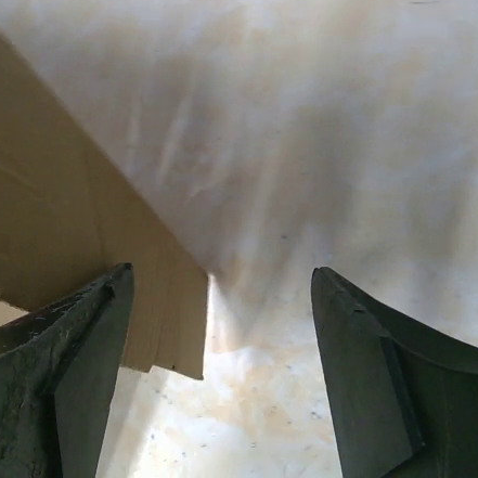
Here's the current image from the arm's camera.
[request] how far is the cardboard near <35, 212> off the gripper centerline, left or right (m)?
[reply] left 0.049
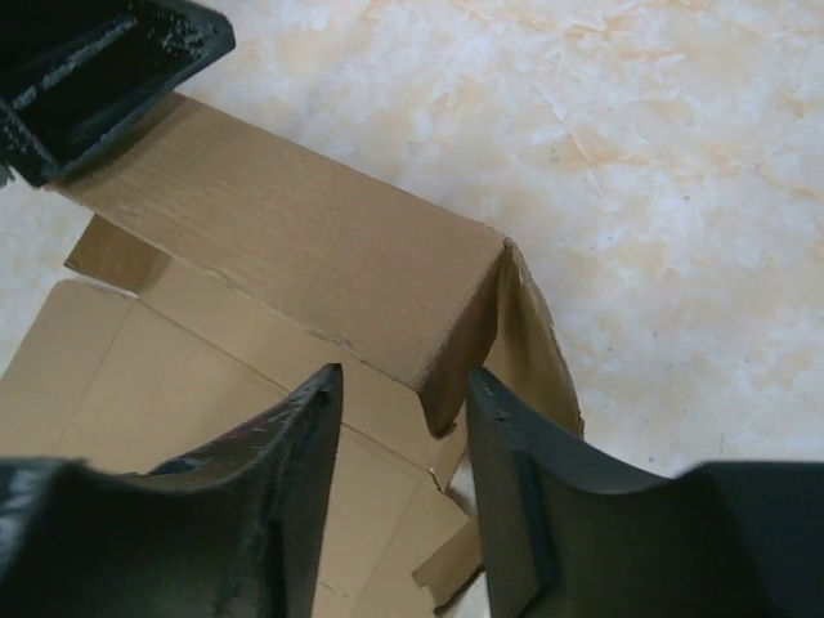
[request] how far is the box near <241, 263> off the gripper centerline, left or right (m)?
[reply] left 0.049
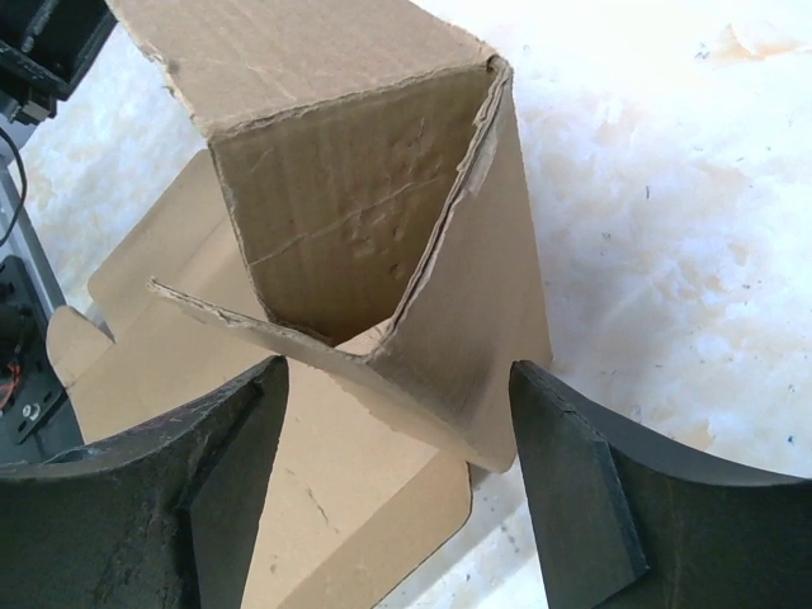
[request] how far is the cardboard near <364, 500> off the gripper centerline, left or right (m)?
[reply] left 0.019
